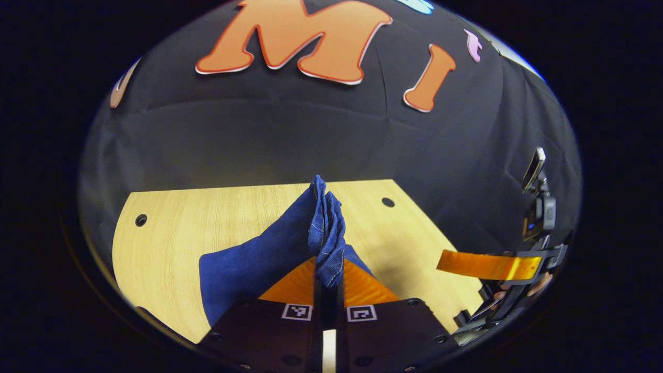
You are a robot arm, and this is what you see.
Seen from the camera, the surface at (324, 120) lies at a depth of 40.9 centimeters.
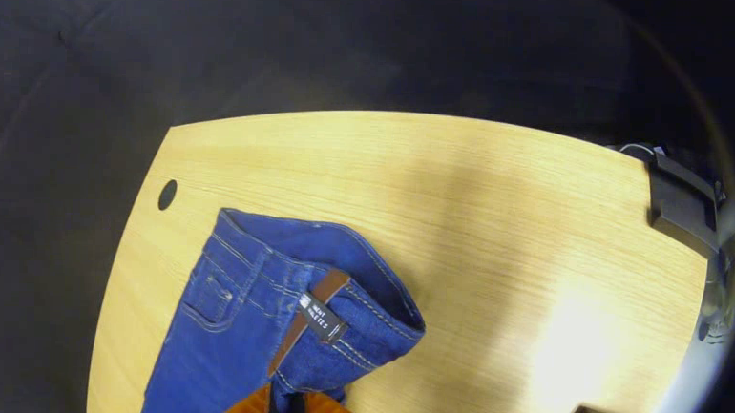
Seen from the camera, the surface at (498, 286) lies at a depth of 18.1 centimeters.
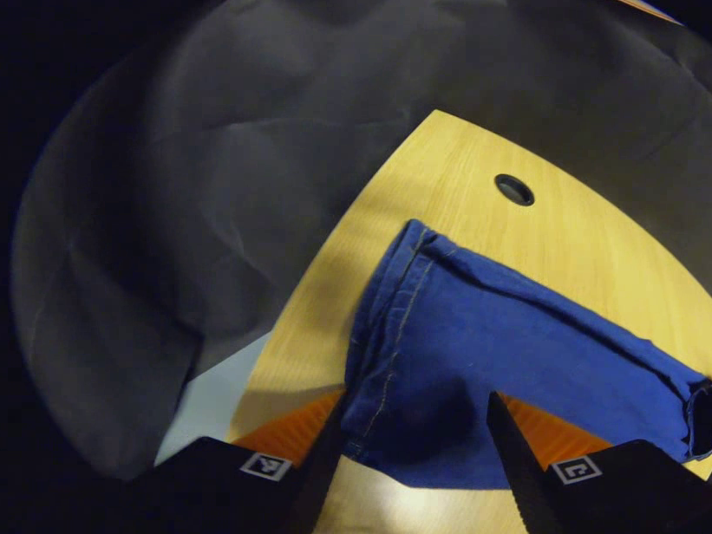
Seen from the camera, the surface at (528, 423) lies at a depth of 8.2 centimeters.
